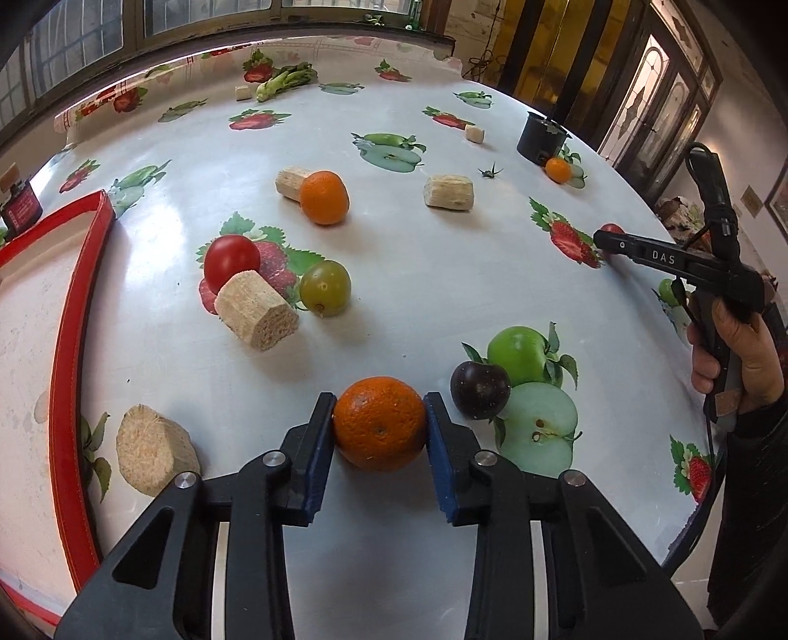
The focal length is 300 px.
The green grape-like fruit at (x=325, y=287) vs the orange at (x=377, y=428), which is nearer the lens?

The orange

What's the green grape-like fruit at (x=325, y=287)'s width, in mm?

26 millimetres

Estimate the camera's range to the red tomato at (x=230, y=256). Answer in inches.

5.4 inches

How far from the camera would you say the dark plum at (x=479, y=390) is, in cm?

12.2 centimetres

